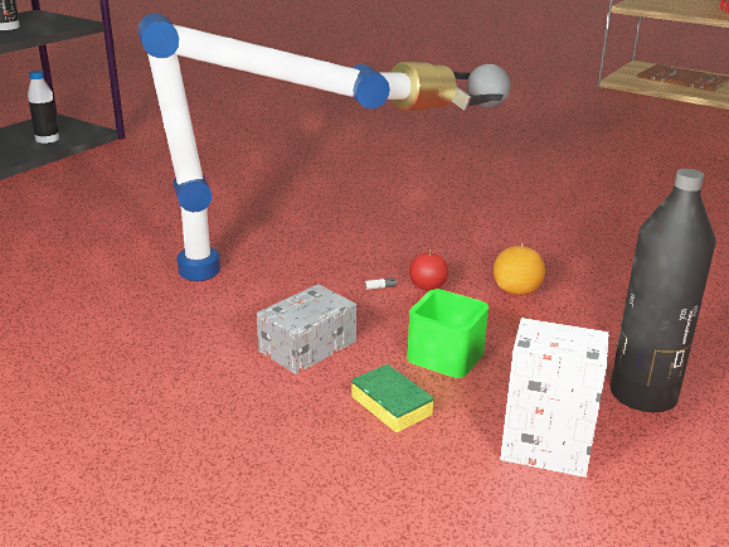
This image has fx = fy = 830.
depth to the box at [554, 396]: 91.7 cm
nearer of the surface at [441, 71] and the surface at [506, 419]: the surface at [506, 419]
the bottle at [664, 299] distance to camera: 98.7 cm
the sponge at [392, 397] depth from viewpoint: 103.5 cm
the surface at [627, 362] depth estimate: 105.2 cm
